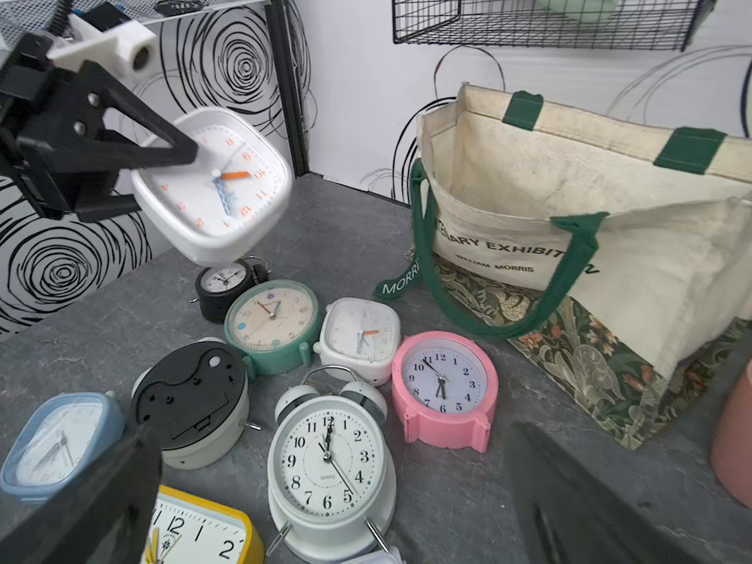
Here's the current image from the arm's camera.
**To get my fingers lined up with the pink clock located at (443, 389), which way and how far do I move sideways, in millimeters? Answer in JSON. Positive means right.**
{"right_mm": 111}

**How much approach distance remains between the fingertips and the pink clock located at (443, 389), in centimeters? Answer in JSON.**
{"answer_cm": 20.7}

